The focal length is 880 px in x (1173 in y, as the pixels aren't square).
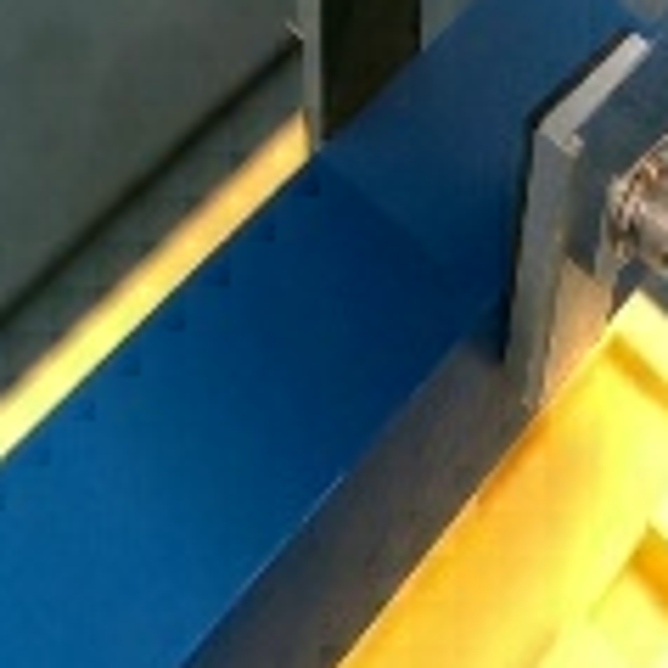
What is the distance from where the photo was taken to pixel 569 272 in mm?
130

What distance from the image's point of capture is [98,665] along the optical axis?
12.0cm

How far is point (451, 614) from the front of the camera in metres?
0.26

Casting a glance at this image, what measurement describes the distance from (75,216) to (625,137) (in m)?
0.31

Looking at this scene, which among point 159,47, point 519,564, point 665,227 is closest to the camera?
point 665,227

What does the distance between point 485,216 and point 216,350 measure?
0.05 m

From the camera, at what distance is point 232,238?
6.09 inches

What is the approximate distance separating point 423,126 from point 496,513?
136 millimetres

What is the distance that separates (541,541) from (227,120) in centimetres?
22.7

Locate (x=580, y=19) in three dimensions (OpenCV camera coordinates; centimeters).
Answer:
(4.9, -4.6, 17.4)

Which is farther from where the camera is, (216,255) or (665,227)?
(216,255)

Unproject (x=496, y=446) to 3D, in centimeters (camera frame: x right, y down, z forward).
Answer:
(3.3, 1.7, 17.6)

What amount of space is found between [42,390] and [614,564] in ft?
0.63

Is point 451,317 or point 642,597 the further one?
point 642,597

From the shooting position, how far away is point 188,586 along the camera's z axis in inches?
4.90

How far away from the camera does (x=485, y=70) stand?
169 millimetres

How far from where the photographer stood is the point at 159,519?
5.12 inches

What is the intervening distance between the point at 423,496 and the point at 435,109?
0.05 metres

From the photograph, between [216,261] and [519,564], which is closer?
[216,261]

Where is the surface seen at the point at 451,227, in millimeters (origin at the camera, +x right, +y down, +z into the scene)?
(20, -14, 152)

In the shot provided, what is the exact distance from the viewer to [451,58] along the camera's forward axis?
0.561 ft

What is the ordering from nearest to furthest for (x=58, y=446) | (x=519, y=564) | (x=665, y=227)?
(x=665, y=227)
(x=58, y=446)
(x=519, y=564)

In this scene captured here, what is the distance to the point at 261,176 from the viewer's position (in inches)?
13.00
